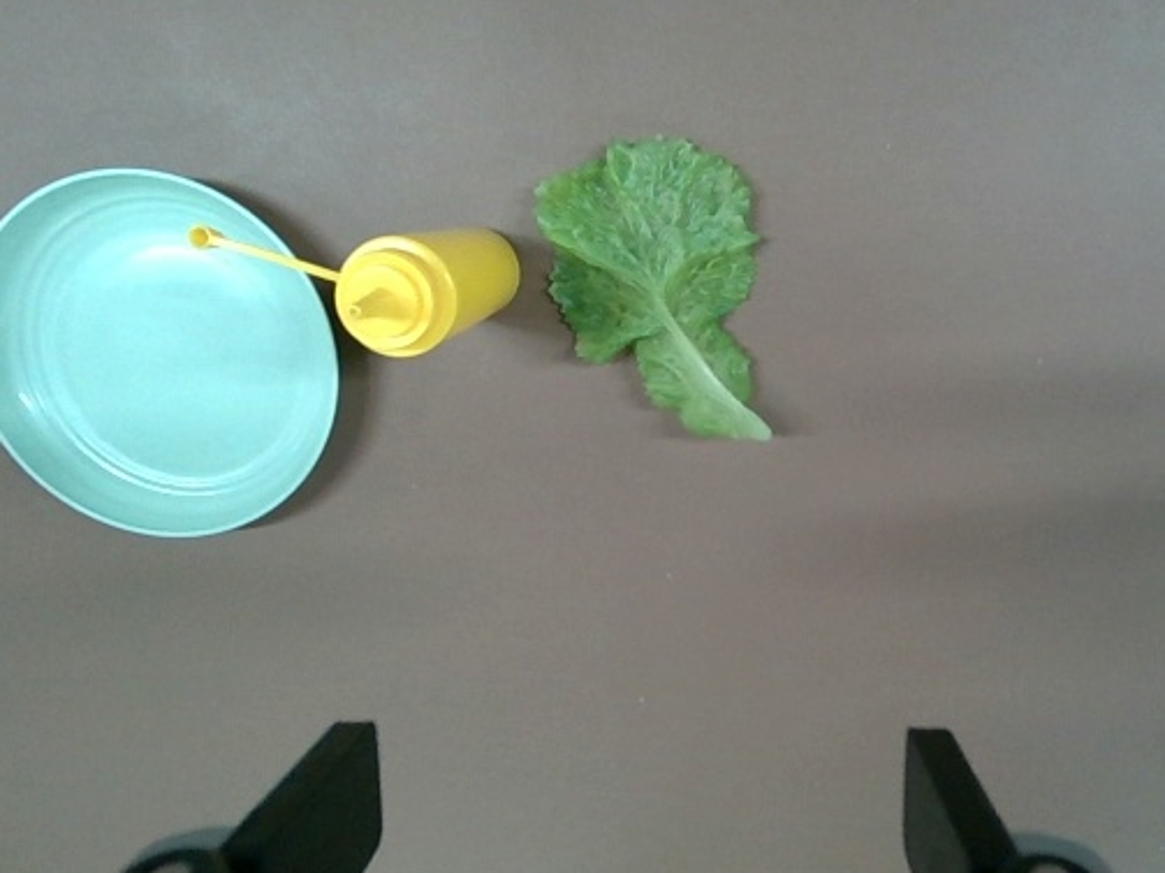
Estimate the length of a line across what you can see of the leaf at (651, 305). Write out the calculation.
Physical span ≈ 13.7 cm
Edges: (642, 143), (658, 404)
Apparent span = √((658 − 642)² + (404 − 143)²) = 261 px
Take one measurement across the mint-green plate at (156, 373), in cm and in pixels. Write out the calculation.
Physical span ≈ 19.8 cm
Edges: (41, 191), (259, 516)
Apparent span = √((259 − 41)² + (516 − 191)²) = 391 px
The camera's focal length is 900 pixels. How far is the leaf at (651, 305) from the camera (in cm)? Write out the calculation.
Distance from the camera = focal length × physical span / apparent span = 900 × 13.7 / 261 = 47.2 cm
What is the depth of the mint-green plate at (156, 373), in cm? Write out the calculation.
Distance from the camera = focal length × physical span / apparent span = 900 × 19.8 / 391 = 45.6 cm
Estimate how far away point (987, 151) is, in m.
0.47
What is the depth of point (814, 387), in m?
0.50
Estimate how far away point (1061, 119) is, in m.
0.47
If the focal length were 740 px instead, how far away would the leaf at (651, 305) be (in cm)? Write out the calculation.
Distance from the camera = focal length × physical span / apparent span = 740 × 13.7 / 261 = 38.8 cm
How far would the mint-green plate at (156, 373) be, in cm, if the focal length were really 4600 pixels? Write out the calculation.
Distance from the camera = focal length × physical span / apparent span = 4600 × 19.8 / 391 = 232.9 cm
